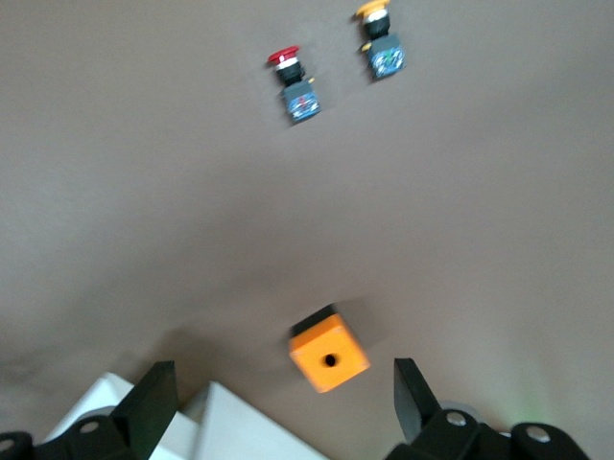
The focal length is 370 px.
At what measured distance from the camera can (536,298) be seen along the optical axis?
0.56 m

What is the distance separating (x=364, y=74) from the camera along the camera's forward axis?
44.4 centimetres

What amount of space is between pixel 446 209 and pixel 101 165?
44.5 centimetres

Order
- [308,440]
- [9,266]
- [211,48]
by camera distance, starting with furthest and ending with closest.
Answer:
[308,440]
[9,266]
[211,48]

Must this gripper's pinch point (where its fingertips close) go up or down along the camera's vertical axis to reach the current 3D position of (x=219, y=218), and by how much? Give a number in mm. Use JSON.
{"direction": "up", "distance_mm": 77}

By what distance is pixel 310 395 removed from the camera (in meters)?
0.57

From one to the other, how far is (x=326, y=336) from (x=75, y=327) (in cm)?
34.5

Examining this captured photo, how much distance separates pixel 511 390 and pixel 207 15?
69.9cm

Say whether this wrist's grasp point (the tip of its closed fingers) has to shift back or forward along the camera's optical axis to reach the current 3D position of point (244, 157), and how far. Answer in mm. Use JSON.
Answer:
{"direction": "forward", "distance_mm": 296}

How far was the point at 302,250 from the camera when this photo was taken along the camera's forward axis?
502 mm

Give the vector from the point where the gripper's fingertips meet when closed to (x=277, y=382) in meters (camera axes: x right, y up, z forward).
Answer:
(-0.037, -0.169, 0.395)

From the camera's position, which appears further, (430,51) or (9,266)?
(9,266)

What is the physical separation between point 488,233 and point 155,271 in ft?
1.51

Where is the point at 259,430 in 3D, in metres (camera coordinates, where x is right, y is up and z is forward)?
(-0.071, -0.286, 0.529)

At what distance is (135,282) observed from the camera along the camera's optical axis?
0.49 m

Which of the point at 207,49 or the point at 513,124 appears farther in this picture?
the point at 513,124

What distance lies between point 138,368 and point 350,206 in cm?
38.1

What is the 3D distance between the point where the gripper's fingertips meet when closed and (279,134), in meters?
0.34

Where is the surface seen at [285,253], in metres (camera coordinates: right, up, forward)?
(-0.032, -0.030, 0.501)

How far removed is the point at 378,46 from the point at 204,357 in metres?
0.47

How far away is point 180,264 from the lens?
49.3cm

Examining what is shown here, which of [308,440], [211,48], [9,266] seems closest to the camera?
[211,48]

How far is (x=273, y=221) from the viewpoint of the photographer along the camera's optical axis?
1.599 ft

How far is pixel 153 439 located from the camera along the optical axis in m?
0.13

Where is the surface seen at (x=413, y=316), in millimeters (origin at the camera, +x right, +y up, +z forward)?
(153, -126, 546)

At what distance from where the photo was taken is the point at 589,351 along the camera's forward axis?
592mm
